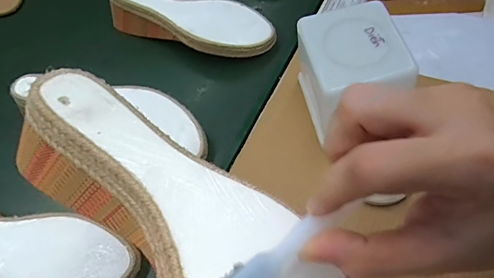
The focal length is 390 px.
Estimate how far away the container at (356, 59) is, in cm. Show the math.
Opposite edges: (303, 86), (399, 33)
True span ~ 12.0 cm
Apparent span = sqrt((399 - 303)**2 + (86 - 33)**2) = 110 px
Distance = focal length * true span / apparent span = 390 * 12.0 / 110 = 42.5 cm
